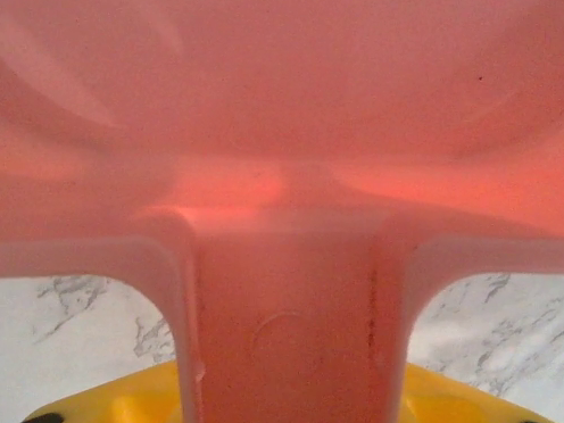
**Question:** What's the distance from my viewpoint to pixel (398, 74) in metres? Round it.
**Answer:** 0.08 m

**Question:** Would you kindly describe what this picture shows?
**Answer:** A close-up of a large pinkish-red plastic object with a narrower part extending down the middle, with yellow parts at the bottom edge and a white, grey-veined surface behind.

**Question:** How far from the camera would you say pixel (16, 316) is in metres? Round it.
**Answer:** 0.12 m

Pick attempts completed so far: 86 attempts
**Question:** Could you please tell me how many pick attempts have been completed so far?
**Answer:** 86 attempts

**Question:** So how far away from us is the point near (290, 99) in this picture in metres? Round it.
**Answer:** 0.08 m

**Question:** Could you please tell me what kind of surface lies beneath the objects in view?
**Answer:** The objects are above a white surface with grey, marble-like veins.

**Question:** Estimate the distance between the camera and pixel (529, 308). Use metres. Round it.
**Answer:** 0.13 m

